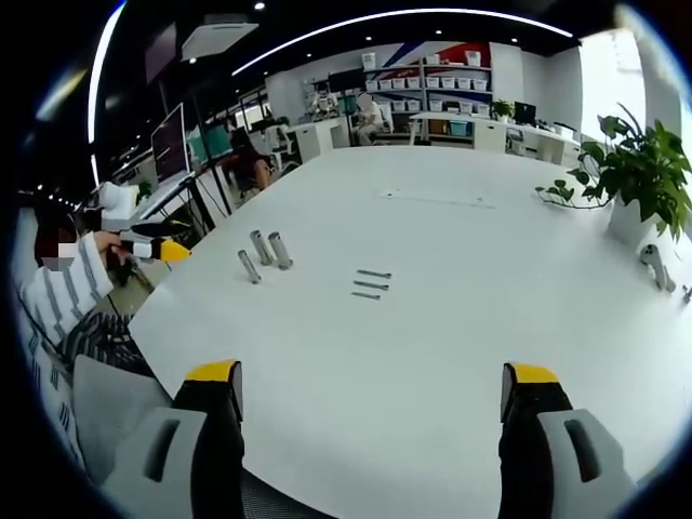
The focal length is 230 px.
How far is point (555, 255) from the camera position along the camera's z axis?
0.300 metres

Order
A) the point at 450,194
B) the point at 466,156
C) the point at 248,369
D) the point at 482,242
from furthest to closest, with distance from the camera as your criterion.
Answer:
1. the point at 466,156
2. the point at 450,194
3. the point at 482,242
4. the point at 248,369

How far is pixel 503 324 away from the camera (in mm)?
234

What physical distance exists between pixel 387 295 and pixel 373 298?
1.9 cm

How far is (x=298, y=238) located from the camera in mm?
446

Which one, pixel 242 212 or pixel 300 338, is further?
pixel 242 212

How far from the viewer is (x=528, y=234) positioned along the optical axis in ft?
1.169

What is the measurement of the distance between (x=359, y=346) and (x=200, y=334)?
25.4 centimetres

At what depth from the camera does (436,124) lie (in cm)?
420.8

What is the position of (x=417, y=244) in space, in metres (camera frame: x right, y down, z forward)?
(0.096, -0.032, 0.376)

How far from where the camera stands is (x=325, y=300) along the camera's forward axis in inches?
12.23

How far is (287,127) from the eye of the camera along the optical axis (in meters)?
3.261

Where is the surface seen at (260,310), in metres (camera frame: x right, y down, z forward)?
(-0.149, 0.069, 0.310)

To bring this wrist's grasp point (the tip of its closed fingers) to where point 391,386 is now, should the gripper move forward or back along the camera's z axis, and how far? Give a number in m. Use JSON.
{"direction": "forward", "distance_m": 0.081}

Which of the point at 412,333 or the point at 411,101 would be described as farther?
the point at 411,101

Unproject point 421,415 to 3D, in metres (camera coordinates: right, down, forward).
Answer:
(0.057, 0.144, 0.177)

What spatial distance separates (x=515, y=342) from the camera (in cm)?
21.2

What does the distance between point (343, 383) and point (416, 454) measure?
0.353ft

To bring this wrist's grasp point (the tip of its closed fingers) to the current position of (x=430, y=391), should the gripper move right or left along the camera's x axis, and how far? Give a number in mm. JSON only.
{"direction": "right", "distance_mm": 66}

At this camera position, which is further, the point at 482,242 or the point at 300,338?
the point at 482,242

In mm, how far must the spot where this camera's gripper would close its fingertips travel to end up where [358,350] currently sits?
125

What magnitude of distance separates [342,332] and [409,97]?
5576 millimetres

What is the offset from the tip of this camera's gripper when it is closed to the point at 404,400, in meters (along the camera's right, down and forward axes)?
(0.039, 0.072, 0.067)

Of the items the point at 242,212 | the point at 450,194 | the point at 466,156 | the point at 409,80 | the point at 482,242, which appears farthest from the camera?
the point at 409,80

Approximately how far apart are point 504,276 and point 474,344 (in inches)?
5.12

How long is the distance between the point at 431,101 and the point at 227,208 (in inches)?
186.04

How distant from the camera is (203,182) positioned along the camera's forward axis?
162.4 centimetres
